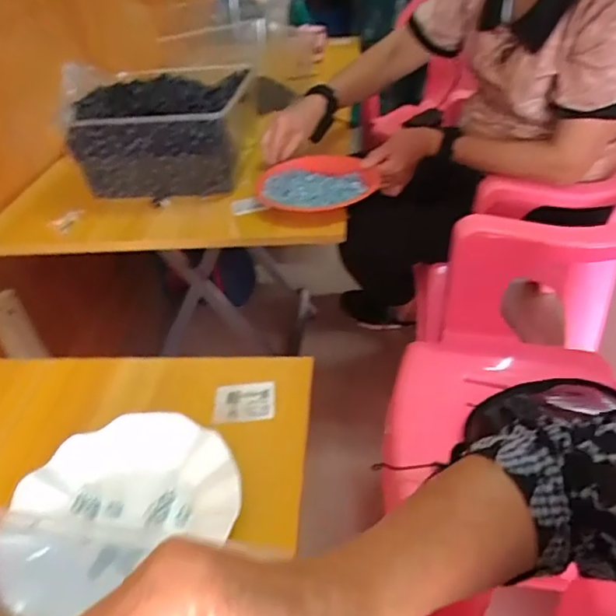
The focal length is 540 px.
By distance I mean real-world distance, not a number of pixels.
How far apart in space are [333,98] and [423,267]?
0.358 meters

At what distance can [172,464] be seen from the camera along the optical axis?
469 millimetres

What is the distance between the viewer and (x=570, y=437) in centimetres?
31.0

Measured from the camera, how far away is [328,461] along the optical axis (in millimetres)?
1010

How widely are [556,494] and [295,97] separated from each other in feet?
4.073

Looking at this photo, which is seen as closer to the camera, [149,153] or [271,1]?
[149,153]

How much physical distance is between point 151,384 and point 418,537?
1.391 ft

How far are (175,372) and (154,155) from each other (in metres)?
0.428

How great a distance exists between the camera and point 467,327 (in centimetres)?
84.4

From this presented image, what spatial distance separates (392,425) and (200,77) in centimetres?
79.7

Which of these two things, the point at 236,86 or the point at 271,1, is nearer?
the point at 236,86

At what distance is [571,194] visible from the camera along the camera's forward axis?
0.855 meters

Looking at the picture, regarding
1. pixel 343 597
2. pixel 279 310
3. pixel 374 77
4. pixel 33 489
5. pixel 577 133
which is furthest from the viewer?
pixel 279 310

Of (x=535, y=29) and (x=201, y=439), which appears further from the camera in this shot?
(x=535, y=29)

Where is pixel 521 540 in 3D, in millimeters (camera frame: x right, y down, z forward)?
(110, 120, 276)

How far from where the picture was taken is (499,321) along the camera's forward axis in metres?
0.838

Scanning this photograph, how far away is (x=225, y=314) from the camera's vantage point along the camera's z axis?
1.080 m

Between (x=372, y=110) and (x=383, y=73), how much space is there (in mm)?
685

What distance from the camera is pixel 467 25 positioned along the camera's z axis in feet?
3.267

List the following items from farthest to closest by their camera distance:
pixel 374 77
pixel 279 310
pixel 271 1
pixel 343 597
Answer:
pixel 271 1, pixel 279 310, pixel 374 77, pixel 343 597

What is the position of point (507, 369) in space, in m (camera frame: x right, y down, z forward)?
(0.305, 0.093, 0.821)

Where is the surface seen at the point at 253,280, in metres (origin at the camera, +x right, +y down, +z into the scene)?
(-0.154, -0.078, 1.509)

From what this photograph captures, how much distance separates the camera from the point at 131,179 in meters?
0.904
